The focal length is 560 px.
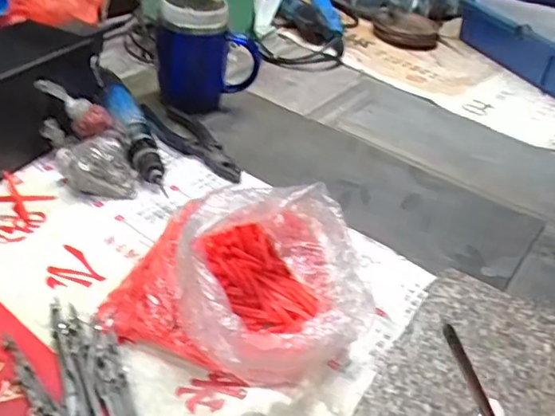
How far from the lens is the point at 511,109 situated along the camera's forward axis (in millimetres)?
794

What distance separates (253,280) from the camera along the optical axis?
1.452 feet

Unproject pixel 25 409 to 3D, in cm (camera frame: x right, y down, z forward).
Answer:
(-16.3, 13.0, 36.1)

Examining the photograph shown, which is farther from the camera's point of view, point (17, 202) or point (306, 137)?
point (306, 137)

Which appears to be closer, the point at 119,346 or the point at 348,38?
the point at 119,346

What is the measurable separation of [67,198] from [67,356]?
0.649 feet

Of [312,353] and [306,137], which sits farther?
[306,137]

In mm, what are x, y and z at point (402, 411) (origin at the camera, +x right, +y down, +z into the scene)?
(81, 132, 361)

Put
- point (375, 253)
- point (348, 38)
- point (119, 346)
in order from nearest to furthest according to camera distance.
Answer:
point (119, 346)
point (375, 253)
point (348, 38)

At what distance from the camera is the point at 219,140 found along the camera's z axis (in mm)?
628

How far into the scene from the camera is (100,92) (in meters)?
0.64

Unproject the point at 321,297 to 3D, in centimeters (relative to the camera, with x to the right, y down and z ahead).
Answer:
(3.3, 6.7, 41.6)

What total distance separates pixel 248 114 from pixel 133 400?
1.343ft

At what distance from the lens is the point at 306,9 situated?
905 mm

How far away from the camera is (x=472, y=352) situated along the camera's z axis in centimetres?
40.6

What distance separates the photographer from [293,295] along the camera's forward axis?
43.7 cm

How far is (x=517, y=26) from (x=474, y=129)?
10.29 inches

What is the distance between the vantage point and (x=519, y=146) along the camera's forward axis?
0.71 metres

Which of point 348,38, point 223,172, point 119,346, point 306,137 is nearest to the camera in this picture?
point 119,346

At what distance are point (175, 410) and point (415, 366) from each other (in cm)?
16.8

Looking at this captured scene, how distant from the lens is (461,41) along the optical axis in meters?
0.98

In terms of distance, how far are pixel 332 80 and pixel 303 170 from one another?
23.1 centimetres

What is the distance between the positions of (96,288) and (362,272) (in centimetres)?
22.5
